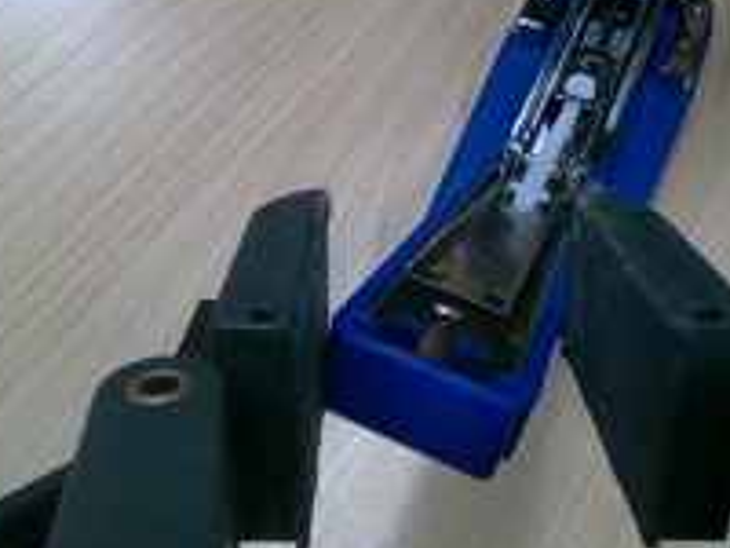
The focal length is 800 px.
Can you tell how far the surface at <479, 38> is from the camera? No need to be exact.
About 248 mm from the camera.

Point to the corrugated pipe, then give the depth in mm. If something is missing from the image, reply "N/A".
N/A

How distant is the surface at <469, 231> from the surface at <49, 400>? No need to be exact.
Best guess: 103 mm.

